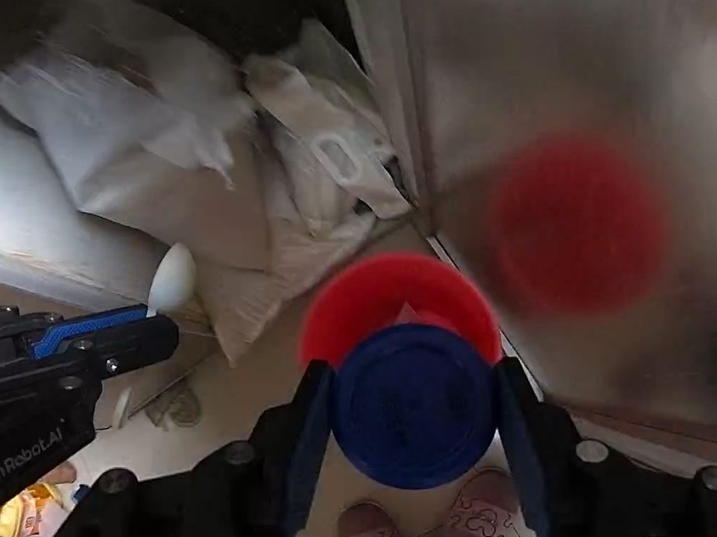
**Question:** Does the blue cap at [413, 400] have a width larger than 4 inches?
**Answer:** No

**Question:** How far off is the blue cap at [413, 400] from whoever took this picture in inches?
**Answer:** 4 inches

